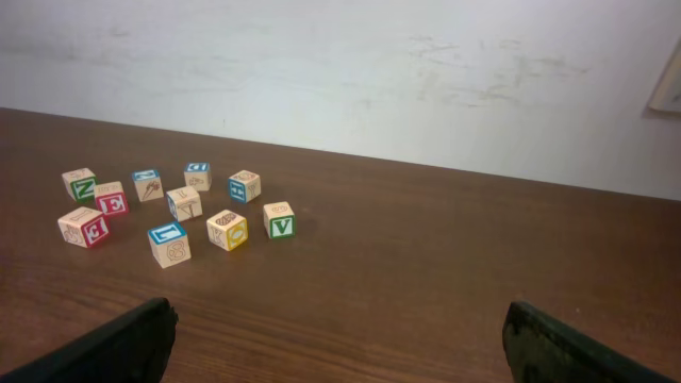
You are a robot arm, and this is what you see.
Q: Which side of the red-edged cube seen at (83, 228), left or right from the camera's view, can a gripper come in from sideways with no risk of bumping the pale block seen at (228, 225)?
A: left
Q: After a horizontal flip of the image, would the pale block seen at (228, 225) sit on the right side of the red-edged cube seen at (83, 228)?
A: no
